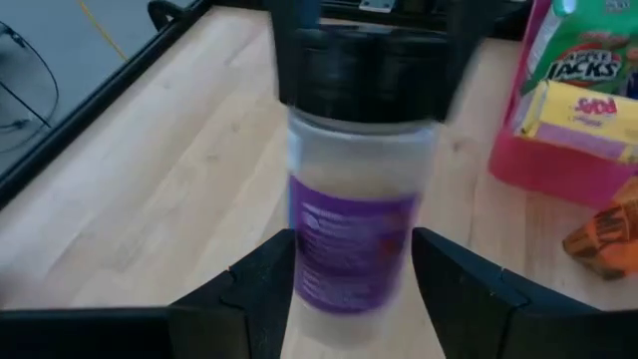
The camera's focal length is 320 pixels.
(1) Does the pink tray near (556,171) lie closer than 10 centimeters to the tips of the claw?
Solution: nope
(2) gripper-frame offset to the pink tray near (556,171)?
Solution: 19.5 centimeters right / 3.1 centimeters down / 17.1 centimeters forward
